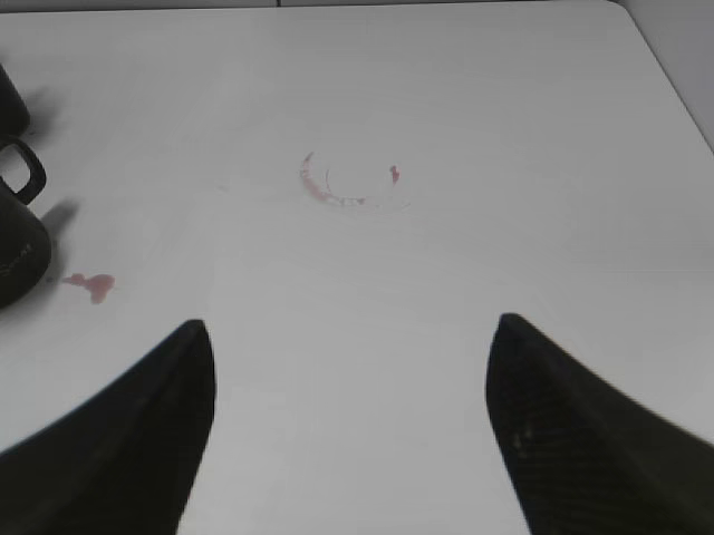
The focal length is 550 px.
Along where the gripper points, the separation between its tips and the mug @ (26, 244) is 0.247 m.
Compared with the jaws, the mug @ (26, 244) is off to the left.
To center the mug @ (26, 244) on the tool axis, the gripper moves 0.217 m left and 0.079 m down.
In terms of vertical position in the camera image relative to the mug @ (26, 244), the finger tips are further down.
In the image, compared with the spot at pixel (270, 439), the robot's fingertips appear higher.
